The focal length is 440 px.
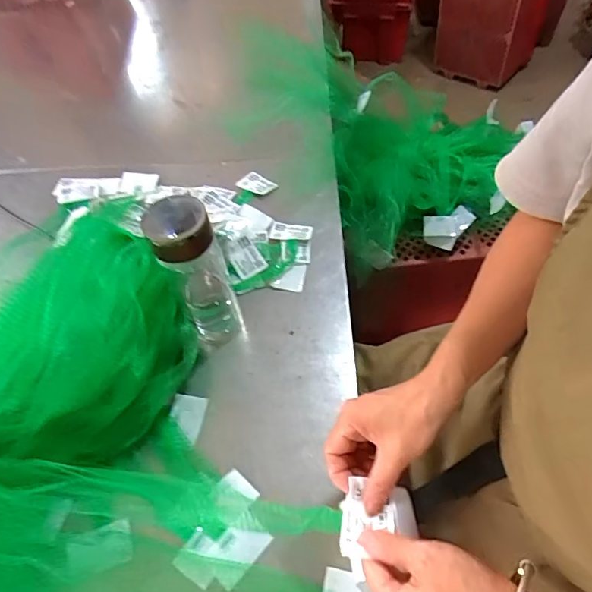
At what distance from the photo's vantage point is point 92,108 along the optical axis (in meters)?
1.112

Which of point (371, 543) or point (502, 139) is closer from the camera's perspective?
point (371, 543)

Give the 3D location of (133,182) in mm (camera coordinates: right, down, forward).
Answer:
(-271, -191, 763)

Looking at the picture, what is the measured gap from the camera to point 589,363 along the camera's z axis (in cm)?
22.7

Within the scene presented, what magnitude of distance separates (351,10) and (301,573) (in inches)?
85.58

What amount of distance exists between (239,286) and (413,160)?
51.8 cm

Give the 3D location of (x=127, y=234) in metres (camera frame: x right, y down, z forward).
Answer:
(-0.200, -0.073, 0.543)

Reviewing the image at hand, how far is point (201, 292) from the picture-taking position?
0.577 m

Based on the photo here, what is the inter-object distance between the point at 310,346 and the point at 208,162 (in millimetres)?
406

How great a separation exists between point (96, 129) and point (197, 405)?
0.923m

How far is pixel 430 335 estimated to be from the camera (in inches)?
23.40

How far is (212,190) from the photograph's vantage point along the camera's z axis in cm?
72.1

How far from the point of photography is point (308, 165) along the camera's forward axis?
0.776 m

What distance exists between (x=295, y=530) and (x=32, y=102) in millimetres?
1176

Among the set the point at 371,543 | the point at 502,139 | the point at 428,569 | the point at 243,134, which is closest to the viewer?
the point at 428,569

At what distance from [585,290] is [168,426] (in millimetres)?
440

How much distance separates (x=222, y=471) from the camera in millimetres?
489

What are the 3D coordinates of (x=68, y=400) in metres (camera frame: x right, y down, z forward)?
(-0.217, 0.100, 0.437)

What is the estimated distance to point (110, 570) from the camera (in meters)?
0.424

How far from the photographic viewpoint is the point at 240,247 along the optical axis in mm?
644

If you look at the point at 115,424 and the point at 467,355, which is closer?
the point at 467,355

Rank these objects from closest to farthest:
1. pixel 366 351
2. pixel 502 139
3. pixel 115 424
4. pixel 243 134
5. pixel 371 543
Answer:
1. pixel 371 543
2. pixel 115 424
3. pixel 366 351
4. pixel 243 134
5. pixel 502 139

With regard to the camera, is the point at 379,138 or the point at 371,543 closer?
the point at 371,543
